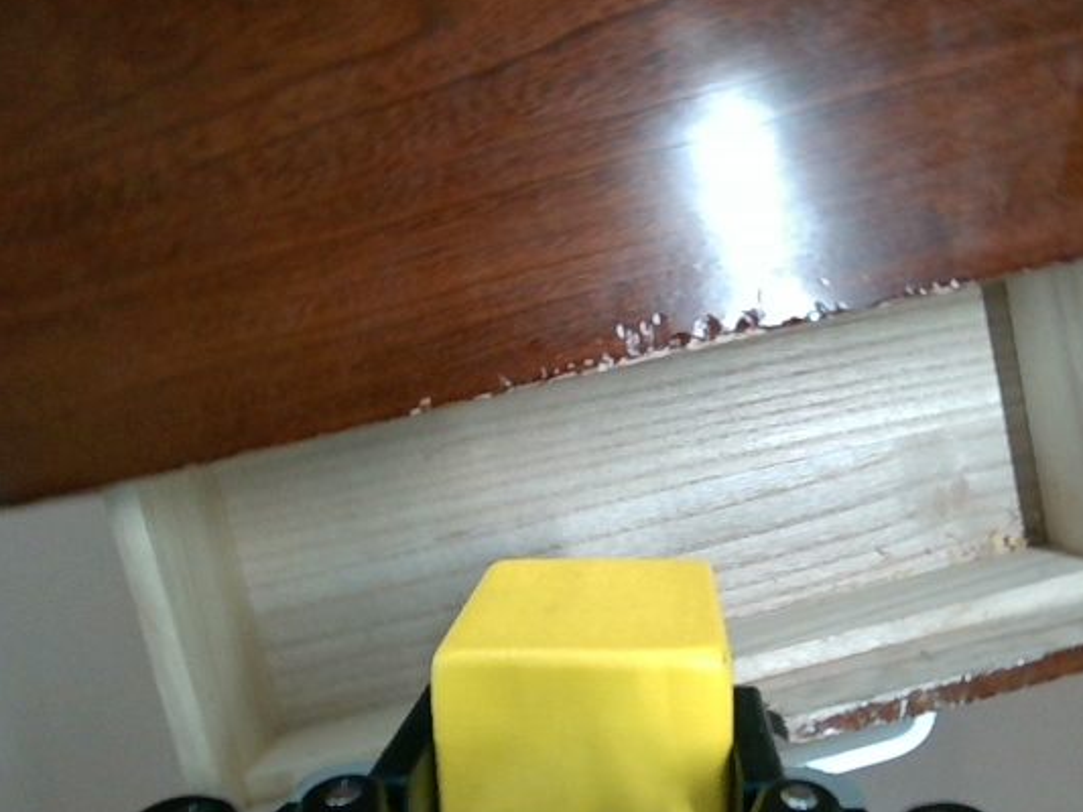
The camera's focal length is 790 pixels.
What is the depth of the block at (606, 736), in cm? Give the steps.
True span ≈ 4.9 cm
Opposite edges: (433, 736), (732, 736)
Span in pixels = 732 − 433 = 299 px
Depth = focal length × true span ÷ span in pixels = 790 × 4.9 ÷ 299 = 12.9 cm
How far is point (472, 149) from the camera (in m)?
0.20
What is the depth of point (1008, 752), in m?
0.44
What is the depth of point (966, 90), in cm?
20.8
